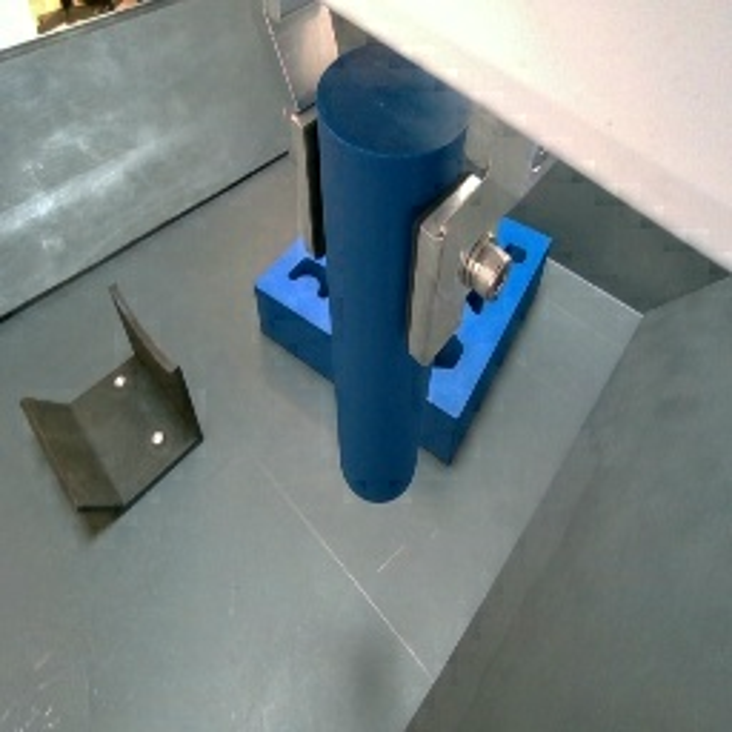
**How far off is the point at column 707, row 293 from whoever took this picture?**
approx. 42.9 cm

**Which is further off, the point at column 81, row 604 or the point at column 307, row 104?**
the point at column 81, row 604

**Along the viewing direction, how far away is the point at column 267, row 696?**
approx. 30.1 cm

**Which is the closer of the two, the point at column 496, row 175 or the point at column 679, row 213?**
the point at column 679, row 213

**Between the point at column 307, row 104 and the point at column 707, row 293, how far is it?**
approx. 46.8 cm

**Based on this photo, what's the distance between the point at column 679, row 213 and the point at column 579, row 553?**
approx. 28.2 cm

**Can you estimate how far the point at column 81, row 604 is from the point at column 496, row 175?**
approx. 37.6 cm

